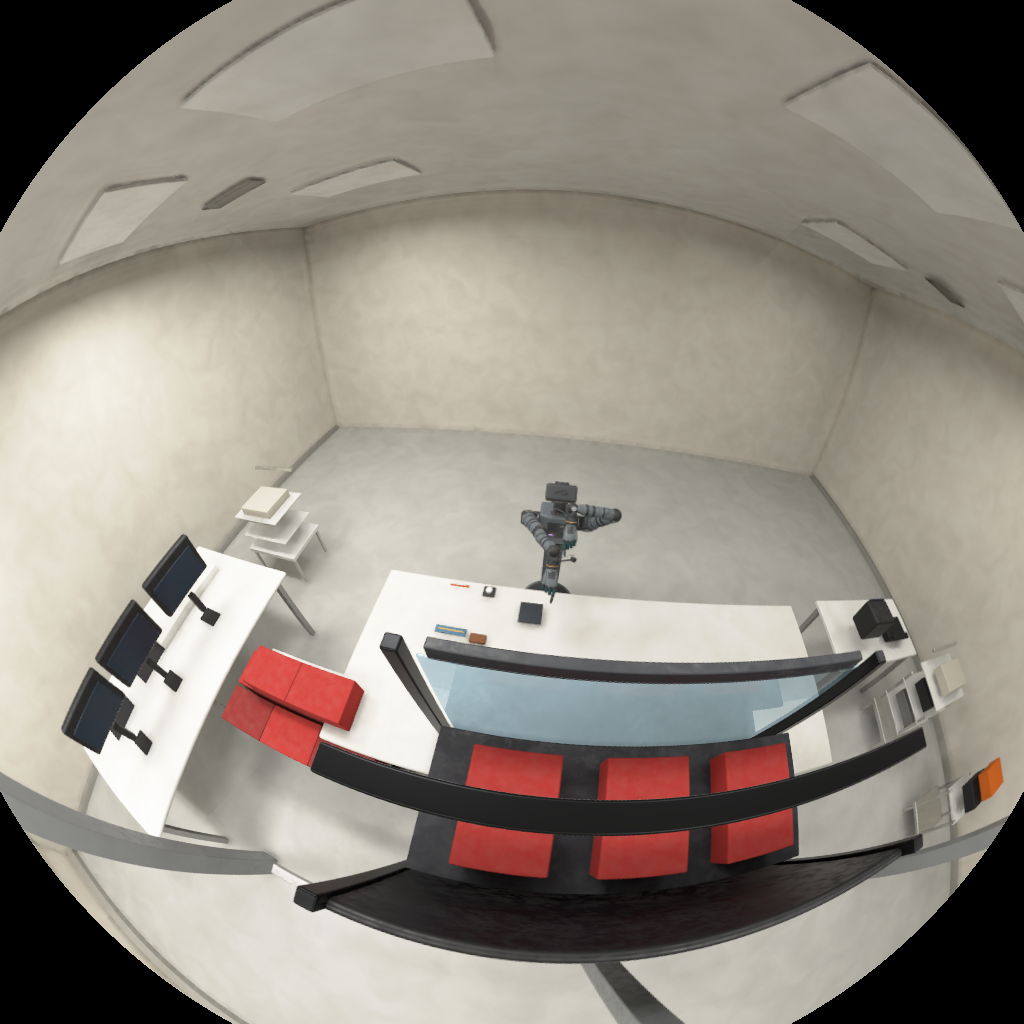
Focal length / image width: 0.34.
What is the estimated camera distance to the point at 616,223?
321.9 cm

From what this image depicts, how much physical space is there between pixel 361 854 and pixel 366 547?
2.939 m

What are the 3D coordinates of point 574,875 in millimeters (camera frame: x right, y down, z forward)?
(209, 1213, 708)

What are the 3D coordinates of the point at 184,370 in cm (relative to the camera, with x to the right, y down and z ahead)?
(-360.5, -155.8, 244.1)

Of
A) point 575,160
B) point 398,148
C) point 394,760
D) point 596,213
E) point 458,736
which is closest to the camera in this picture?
point 458,736

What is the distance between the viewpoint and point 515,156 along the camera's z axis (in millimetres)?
1889

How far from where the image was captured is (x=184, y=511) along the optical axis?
9.096 feet

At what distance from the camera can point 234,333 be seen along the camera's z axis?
3023 mm

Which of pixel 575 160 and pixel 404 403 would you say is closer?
pixel 575 160

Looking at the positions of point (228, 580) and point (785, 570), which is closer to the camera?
point (228, 580)

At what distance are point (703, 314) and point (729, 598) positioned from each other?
3649 millimetres

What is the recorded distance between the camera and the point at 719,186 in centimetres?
174.6

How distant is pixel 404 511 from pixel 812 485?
261.78 inches

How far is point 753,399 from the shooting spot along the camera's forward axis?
14.205ft

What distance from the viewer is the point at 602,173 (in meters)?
2.180

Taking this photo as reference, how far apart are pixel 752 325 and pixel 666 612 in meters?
4.342

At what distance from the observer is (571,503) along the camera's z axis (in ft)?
6.091

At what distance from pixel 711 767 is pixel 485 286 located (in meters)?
5.187

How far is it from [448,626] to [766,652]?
81.59 inches

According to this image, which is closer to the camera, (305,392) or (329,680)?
(329,680)

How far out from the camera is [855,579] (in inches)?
118.69

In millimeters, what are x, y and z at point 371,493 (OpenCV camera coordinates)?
(-1812, -239, 4286)

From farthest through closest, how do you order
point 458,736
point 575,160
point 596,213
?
point 596,213 > point 575,160 > point 458,736
